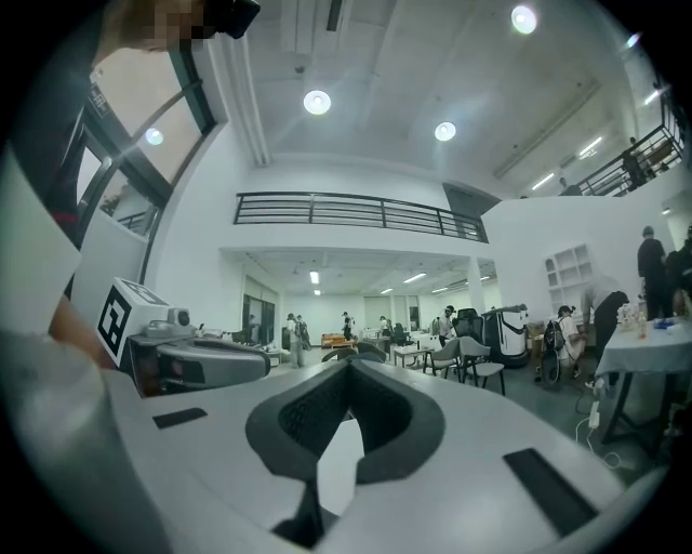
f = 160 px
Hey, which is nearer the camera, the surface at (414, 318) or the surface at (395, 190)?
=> The surface at (395, 190).
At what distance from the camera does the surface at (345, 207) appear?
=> Approximately 12 feet.
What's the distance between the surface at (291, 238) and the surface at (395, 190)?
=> Approximately 10 feet.
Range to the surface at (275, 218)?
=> Approximately 11 feet.
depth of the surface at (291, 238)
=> Approximately 10 feet.
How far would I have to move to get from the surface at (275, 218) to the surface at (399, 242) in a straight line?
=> Approximately 9 feet.
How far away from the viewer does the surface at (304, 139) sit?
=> Approximately 12 feet.
